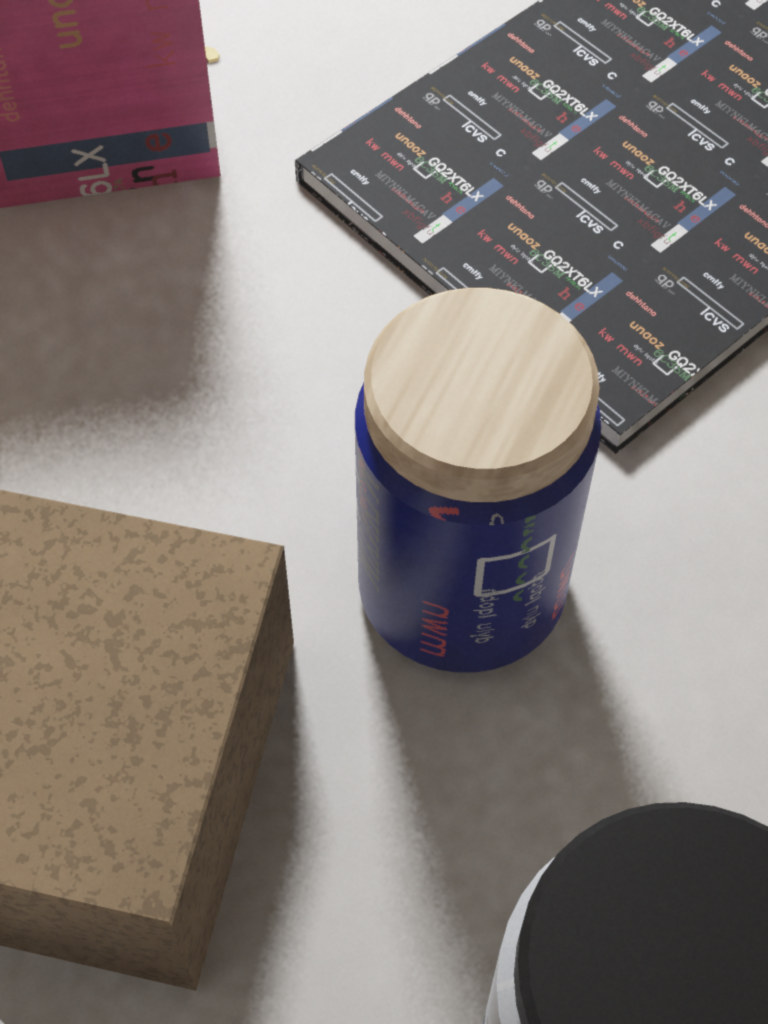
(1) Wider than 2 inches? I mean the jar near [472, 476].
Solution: yes
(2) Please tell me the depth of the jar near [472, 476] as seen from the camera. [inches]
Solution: roughly 15.7 inches
